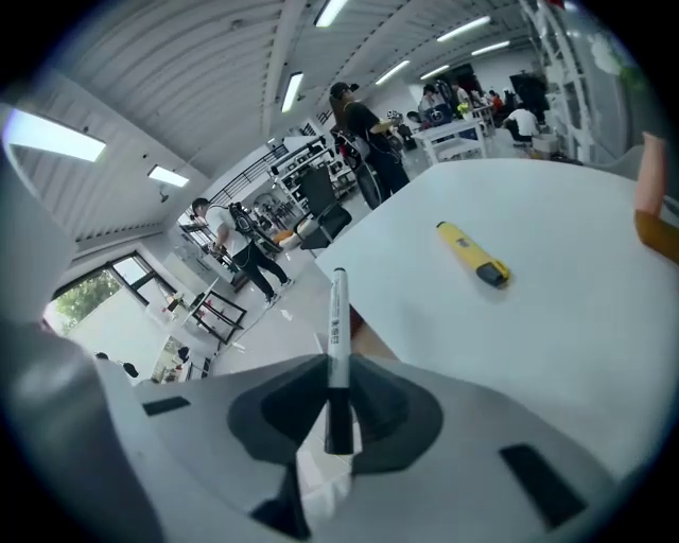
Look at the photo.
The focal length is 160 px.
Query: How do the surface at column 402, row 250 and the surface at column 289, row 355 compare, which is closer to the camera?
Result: surface at column 402, row 250
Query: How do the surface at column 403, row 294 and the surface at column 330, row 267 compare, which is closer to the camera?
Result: surface at column 403, row 294
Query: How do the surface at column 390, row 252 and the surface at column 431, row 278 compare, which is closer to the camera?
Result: surface at column 431, row 278
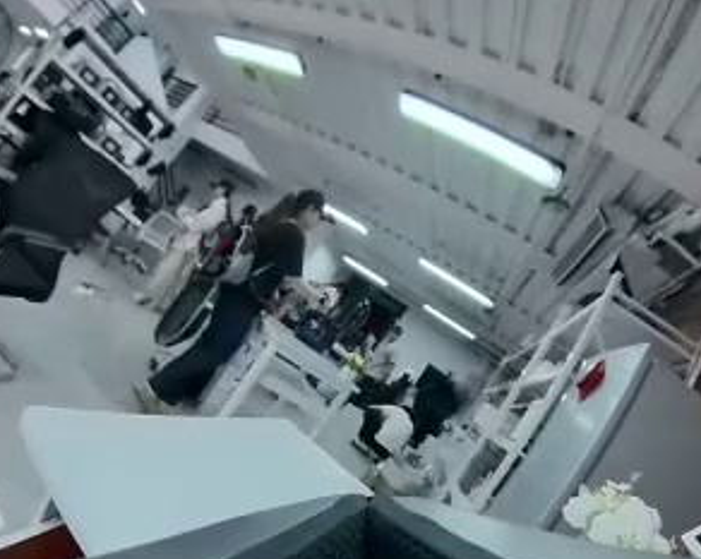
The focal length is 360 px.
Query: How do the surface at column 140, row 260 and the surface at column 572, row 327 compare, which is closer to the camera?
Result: surface at column 572, row 327
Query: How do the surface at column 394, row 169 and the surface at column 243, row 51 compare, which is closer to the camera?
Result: surface at column 243, row 51
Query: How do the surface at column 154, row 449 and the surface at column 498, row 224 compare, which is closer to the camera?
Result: surface at column 154, row 449
